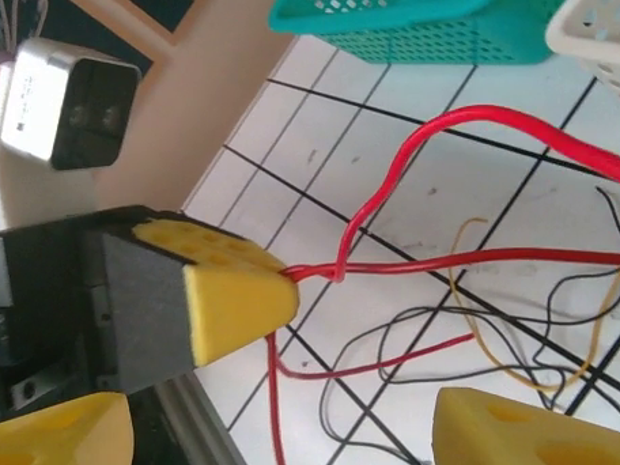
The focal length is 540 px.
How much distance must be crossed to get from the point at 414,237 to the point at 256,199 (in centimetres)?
21.8

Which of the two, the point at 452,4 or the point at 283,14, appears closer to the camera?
the point at 452,4

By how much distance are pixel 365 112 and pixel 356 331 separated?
216mm

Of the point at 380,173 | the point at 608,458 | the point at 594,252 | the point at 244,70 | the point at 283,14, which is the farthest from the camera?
the point at 244,70

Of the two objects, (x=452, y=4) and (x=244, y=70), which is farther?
(x=244, y=70)

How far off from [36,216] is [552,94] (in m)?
0.33

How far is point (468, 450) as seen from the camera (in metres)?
0.08

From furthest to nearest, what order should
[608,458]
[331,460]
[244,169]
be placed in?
[244,169], [331,460], [608,458]

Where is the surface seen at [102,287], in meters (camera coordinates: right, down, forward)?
(-0.073, 0.019, 0.185)

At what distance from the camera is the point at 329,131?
531 millimetres

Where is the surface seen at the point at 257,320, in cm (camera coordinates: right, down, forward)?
(-1.8, 2.9, 17.9)

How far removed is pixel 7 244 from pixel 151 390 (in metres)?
0.39

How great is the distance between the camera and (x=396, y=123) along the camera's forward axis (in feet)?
1.54

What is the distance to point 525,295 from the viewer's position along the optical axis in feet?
1.05

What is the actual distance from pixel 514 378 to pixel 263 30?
0.58m

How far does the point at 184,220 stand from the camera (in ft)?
0.72

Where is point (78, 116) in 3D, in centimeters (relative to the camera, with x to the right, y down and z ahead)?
(-7.9, -4.0, 17.6)

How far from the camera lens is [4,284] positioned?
0.533ft

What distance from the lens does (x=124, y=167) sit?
27.46 inches

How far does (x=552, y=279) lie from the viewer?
31.5 centimetres

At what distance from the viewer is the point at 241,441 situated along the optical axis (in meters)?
0.42

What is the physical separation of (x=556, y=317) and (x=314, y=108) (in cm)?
34.4

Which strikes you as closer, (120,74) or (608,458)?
(608,458)
